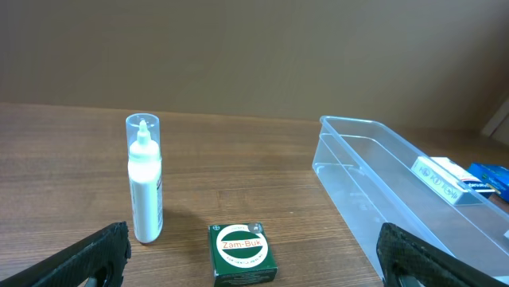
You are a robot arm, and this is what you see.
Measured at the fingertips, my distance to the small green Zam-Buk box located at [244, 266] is 18.4 centimeters.
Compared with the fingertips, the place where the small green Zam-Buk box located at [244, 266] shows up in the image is lower.
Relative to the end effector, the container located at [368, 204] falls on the right.
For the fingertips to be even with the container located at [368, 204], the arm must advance 18.5 centimeters.
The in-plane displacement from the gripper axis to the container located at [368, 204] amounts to 14.1 centimeters to the right and 13.6 centimeters down.
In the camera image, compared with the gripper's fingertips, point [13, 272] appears lower.
